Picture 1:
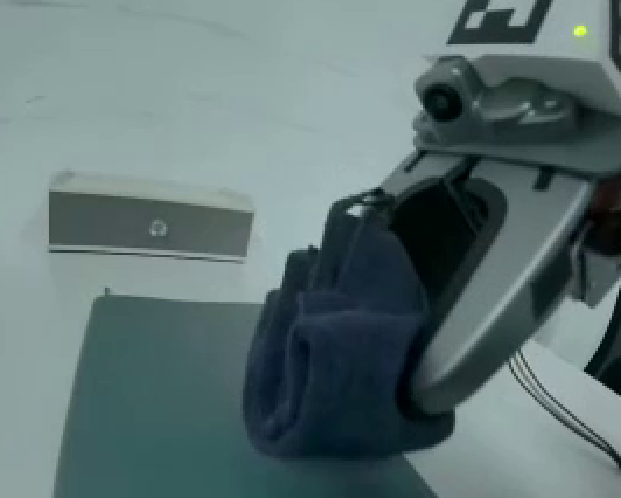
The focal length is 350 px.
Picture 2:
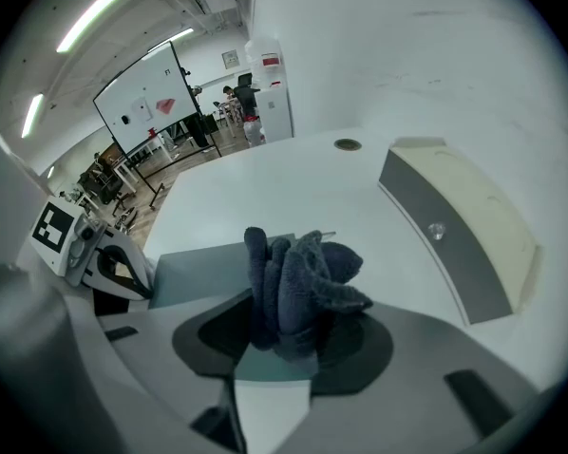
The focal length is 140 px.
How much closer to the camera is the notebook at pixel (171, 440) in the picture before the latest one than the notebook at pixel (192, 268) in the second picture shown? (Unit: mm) 47
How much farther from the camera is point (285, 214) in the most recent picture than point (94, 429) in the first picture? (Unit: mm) 94
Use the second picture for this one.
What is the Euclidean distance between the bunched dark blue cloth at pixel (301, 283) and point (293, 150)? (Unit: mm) 328
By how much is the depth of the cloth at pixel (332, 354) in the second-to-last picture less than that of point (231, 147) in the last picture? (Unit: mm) 2068
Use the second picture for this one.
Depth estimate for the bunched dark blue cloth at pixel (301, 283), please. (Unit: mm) 80
